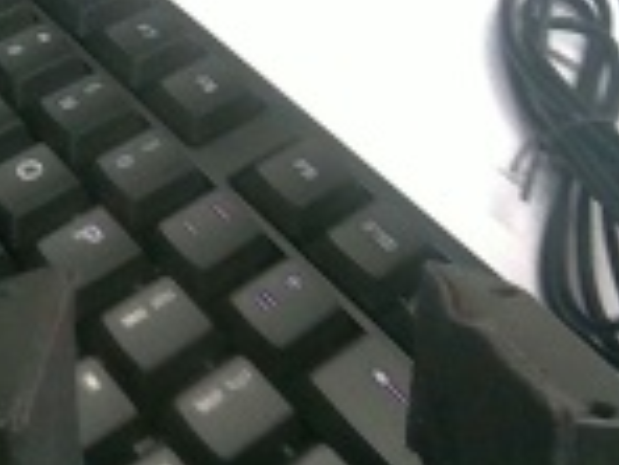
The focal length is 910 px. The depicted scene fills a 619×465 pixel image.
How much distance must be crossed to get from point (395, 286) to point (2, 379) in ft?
0.297

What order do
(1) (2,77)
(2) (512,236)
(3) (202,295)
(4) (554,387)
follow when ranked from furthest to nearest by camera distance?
(2) (512,236), (1) (2,77), (3) (202,295), (4) (554,387)

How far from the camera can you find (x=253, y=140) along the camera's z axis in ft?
0.580

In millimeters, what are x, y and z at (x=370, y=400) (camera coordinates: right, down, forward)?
(9, 26, 141)

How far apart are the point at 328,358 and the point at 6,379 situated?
0.077 meters

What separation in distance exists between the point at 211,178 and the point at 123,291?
0.102 feet

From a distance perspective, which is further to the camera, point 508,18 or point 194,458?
point 508,18

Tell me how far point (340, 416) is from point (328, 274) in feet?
0.097

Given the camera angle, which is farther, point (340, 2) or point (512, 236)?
point (340, 2)

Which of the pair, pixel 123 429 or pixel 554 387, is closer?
pixel 554 387

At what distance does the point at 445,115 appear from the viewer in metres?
0.221

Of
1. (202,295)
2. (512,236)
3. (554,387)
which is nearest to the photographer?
(554,387)

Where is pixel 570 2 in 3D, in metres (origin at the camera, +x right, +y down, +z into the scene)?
(0.064, -0.057, 0.244)

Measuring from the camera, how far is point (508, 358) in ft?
0.274

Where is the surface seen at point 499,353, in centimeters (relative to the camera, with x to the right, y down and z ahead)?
(1.7, 1.1, 8.5)

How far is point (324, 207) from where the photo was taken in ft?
0.542

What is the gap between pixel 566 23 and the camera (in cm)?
23.6

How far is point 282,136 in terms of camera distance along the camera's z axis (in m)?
0.178

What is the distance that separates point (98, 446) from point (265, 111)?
0.259 ft

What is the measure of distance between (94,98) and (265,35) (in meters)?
0.067

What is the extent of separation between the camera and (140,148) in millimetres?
166

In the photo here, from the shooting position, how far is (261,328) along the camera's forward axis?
0.146 metres

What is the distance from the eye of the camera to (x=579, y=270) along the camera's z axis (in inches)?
7.48
